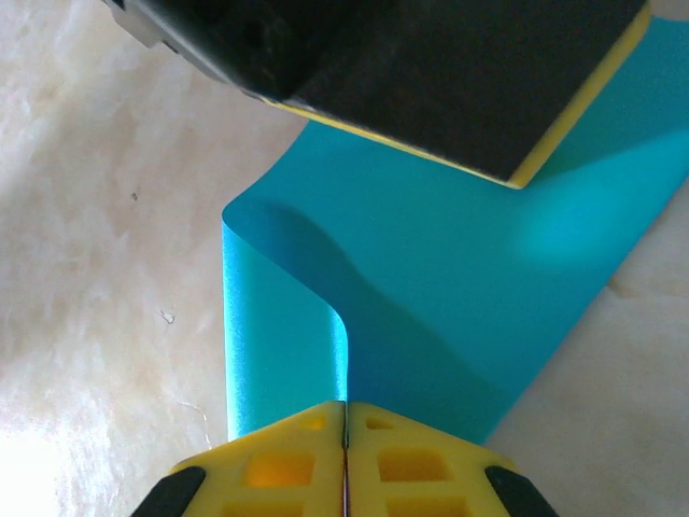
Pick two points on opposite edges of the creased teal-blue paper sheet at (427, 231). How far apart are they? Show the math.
True size ≈ 11.3 cm
Edges: (223, 231), (644, 231)
Apparent size = 644 - 223 = 421 px
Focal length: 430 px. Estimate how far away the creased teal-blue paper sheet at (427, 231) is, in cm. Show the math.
Depth = focal length × true size / apparent size = 430 × 11.3 / 421 = 11.5 cm
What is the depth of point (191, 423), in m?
0.133
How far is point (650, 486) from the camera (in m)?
0.081
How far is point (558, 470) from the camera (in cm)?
8.8
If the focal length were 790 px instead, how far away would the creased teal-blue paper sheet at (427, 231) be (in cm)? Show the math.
Depth = focal length × true size / apparent size = 790 × 11.3 / 421 = 21.2 cm
